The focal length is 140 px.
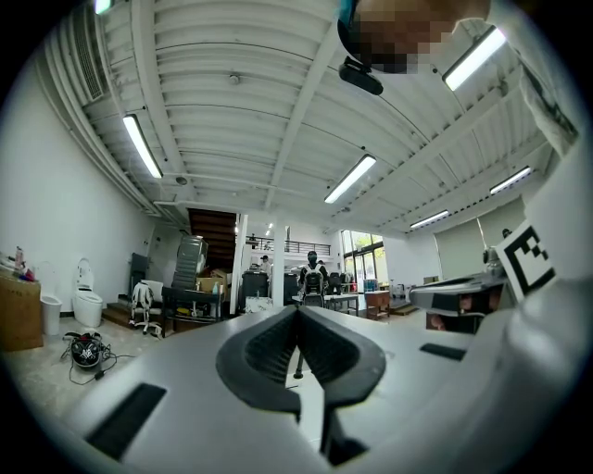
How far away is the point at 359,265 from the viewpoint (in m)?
5.87

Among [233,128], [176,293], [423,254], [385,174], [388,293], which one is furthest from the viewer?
[423,254]

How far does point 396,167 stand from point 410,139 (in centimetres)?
61.8

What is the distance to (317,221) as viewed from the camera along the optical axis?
12.268ft

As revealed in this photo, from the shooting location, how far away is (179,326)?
76.71 inches

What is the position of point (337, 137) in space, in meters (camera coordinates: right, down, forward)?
(0.607, -1.373, 1.667)

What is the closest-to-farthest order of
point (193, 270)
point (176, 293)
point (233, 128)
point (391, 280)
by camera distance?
point (233, 128) < point (176, 293) < point (193, 270) < point (391, 280)

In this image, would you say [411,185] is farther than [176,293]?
Yes

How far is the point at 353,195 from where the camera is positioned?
2.98 metres

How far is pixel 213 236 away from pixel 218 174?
6.507 ft

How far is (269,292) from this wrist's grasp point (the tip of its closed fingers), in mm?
3433

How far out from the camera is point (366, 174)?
91.14 inches

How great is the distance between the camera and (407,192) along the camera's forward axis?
8.681 ft

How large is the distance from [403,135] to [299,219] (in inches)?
108.43

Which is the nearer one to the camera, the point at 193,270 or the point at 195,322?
the point at 195,322

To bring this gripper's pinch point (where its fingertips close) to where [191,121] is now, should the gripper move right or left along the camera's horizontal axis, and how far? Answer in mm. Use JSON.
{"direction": "left", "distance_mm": 1356}

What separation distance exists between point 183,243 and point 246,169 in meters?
2.16

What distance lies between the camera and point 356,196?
3.01m

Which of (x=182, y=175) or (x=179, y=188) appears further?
(x=179, y=188)

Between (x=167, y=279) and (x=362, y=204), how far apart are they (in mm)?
6082

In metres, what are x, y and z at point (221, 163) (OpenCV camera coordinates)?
(-1.221, -1.233, 2.069)

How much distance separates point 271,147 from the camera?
186.1cm

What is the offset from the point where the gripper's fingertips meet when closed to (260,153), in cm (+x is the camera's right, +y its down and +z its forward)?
(-51.9, -133.3, 183.8)

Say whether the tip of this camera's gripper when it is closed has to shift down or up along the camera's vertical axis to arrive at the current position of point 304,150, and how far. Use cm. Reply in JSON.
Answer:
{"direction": "up", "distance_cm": 134.2}

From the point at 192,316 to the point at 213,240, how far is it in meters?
2.27

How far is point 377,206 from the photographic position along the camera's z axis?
3332mm

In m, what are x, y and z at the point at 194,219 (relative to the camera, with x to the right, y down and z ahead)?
(-2.694, -0.436, 3.308)
